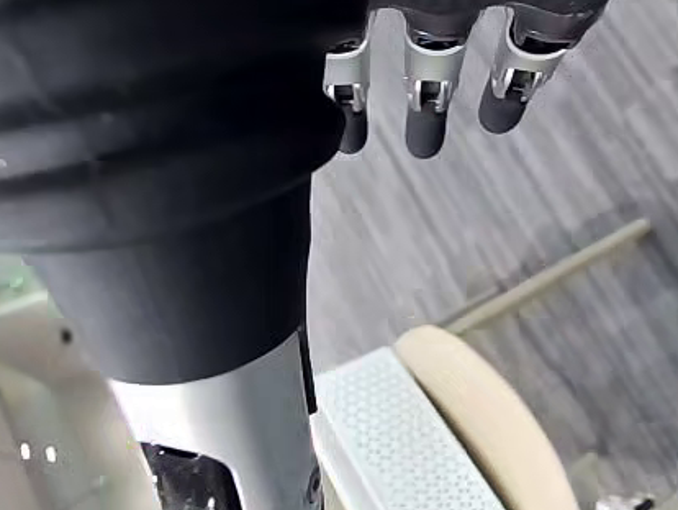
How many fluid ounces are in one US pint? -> 16 fluid ounces
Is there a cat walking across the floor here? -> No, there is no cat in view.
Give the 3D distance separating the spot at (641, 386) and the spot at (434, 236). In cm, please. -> 56.1cm
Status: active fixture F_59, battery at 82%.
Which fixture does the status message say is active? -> F_59
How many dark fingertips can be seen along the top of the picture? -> Three dark fingertips can be seen.
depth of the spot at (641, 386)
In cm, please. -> About 89.7cm.
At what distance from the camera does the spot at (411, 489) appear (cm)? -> Maybe 65.1cm.
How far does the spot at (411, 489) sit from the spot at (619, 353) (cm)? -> Close to 51.6cm.
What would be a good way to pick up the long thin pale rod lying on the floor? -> Grip it gently near its middle.
